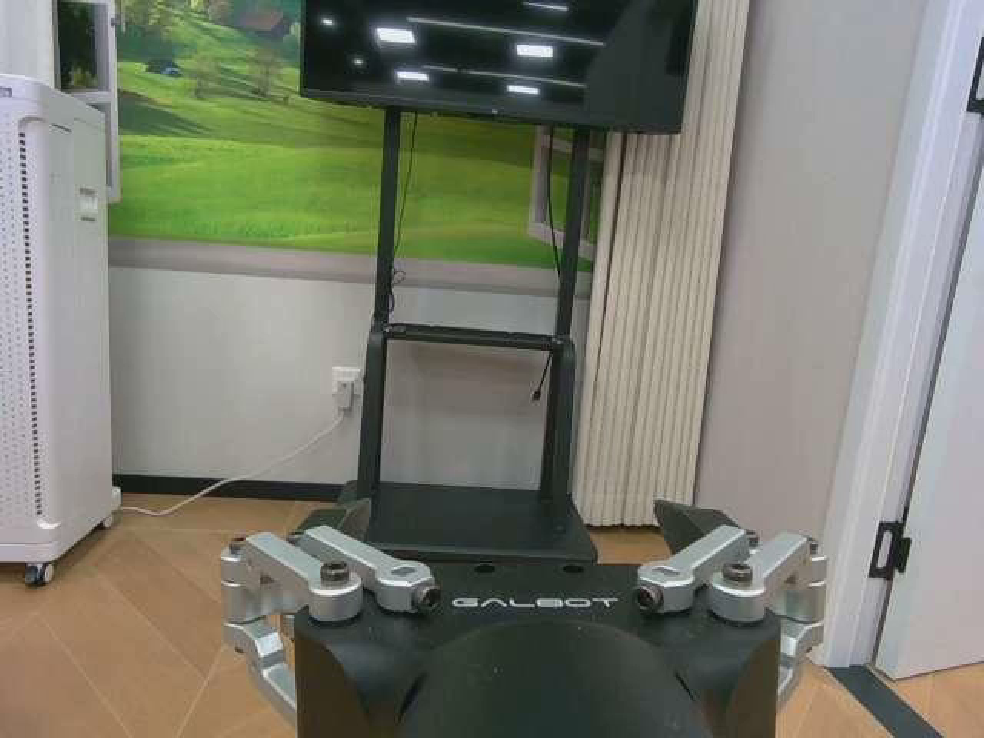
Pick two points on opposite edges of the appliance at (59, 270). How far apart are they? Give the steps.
Actual span: about 100.7 cm
Edges: (59, 93), (59, 558)
Apparent span = 558 - 93 = 465 px
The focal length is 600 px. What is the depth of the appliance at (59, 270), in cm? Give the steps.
Distance = focal length * actual span / apparent span = 600 * 100.7 / 465 = 129.9 cm
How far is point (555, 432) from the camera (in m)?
1.634
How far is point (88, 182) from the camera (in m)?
1.362
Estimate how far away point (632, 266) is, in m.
1.714
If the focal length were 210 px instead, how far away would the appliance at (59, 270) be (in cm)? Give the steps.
Distance = focal length * actual span / apparent span = 210 * 100.7 / 465 = 45.5 cm
